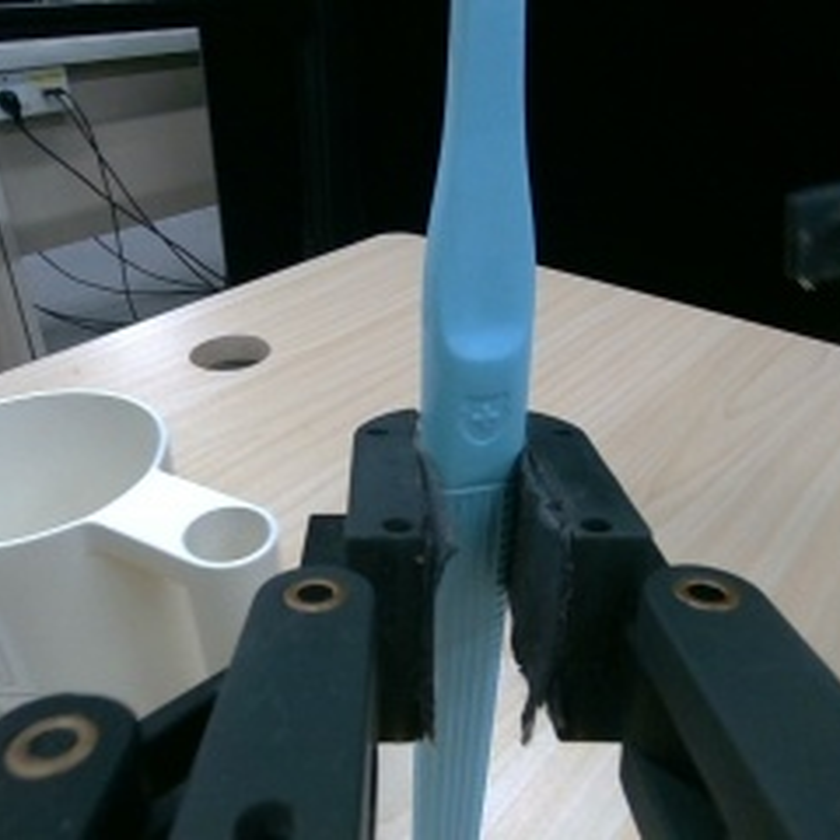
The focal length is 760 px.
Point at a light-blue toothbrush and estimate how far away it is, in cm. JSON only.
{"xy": [474, 376], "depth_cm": 7.4}
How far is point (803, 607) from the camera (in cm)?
28.4
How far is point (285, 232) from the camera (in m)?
1.53
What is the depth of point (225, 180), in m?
1.41
